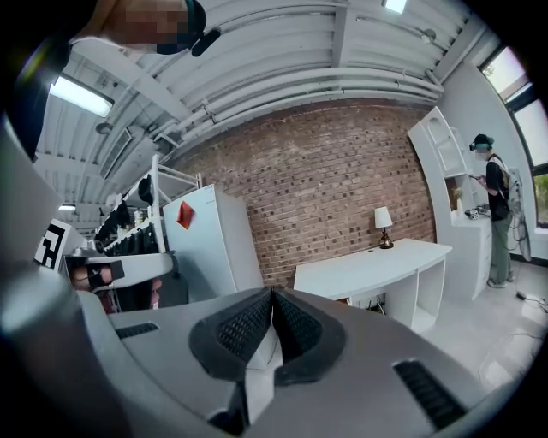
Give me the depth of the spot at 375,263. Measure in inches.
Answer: Around 30.6 inches.
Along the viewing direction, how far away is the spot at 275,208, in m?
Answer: The depth is 1.275 metres.
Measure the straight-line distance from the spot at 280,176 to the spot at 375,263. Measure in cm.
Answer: My estimate is 113.4 centimetres.
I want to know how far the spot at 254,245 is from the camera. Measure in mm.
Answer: Approximately 1311 millimetres.
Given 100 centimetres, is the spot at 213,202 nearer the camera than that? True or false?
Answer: true
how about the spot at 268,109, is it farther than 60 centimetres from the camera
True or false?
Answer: true
